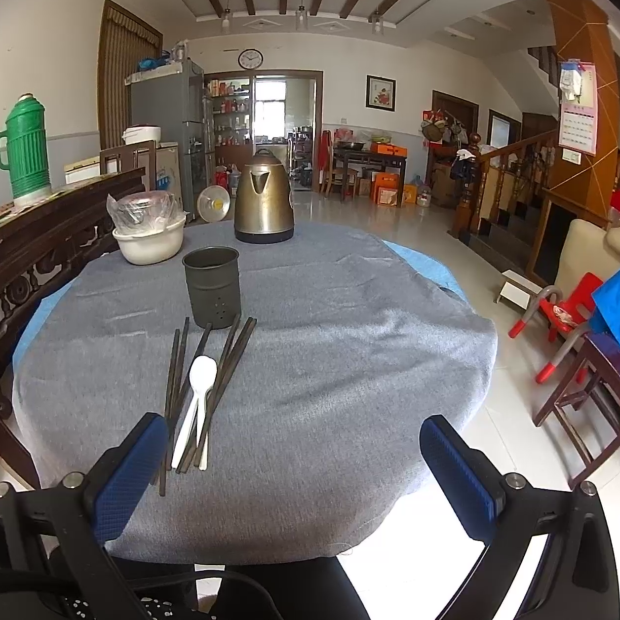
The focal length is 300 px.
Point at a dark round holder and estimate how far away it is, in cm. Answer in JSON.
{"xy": [211, 269], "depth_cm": 38.6}
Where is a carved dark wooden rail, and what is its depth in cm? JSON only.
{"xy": [46, 253], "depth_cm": 50.6}
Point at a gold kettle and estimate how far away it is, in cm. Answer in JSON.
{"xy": [263, 204], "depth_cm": 68.5}
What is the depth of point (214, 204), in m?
2.58
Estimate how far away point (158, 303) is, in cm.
49.6
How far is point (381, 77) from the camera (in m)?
3.38
